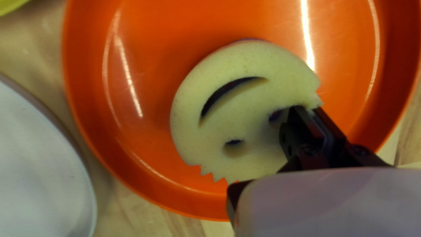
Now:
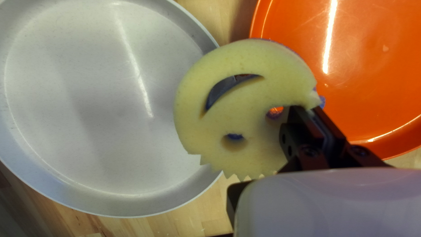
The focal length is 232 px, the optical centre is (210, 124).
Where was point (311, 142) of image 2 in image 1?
on the gripper
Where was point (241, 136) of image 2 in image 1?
moved
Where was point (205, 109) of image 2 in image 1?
moved
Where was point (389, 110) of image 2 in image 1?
hidden
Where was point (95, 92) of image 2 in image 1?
out of view
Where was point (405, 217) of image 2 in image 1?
on the gripper
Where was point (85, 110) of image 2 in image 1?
out of view
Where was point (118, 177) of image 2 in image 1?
out of view
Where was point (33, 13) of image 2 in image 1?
out of view
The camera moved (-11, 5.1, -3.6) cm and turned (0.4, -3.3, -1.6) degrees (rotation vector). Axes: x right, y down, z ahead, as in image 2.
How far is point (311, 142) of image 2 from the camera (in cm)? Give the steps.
In image 1: it moves with the camera, so can't triangulate
Depth ≈ 11.8 cm
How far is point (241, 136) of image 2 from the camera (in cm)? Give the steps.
In image 1: it moved, so can't triangulate
Depth ≈ 16.5 cm
